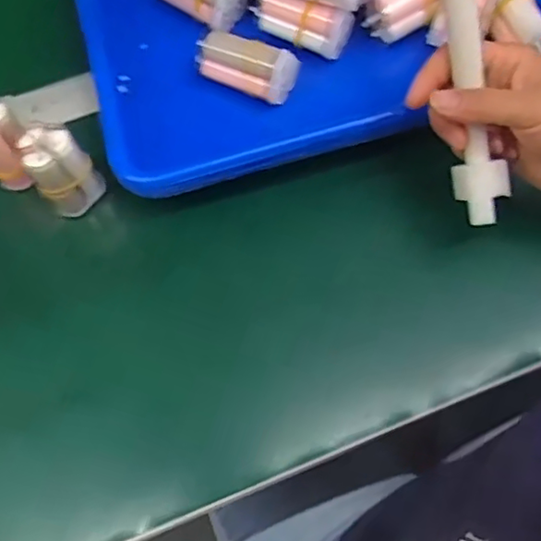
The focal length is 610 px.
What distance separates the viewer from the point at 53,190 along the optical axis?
402mm

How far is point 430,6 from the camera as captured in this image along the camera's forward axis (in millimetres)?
432

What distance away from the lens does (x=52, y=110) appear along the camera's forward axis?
0.47m

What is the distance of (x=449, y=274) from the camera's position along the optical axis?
51.2cm

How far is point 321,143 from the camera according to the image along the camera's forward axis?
403 millimetres

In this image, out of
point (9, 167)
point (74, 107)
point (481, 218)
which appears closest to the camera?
point (481, 218)

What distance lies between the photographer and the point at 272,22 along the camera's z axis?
1.456 feet

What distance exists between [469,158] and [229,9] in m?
0.21

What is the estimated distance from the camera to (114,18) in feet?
1.52

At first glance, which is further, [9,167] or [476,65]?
[9,167]

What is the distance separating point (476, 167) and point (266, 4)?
19.9 centimetres

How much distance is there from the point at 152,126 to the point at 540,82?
0.25 meters

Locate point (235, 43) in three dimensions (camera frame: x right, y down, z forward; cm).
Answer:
(-2.4, -15.5, 41.9)

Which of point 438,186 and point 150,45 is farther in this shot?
point 150,45

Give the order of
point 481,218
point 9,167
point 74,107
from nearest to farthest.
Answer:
1. point 481,218
2. point 9,167
3. point 74,107

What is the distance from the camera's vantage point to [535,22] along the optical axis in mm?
407

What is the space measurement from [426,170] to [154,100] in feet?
0.66

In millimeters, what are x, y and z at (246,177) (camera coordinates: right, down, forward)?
(-16, -63, 414)

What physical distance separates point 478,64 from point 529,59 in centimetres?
2.8

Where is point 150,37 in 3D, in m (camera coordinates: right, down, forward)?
(-0.092, -0.179, 0.472)

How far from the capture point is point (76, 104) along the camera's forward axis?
18.33 inches

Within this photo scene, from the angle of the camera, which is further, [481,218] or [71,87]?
[71,87]

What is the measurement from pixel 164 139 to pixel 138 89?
5.4 cm
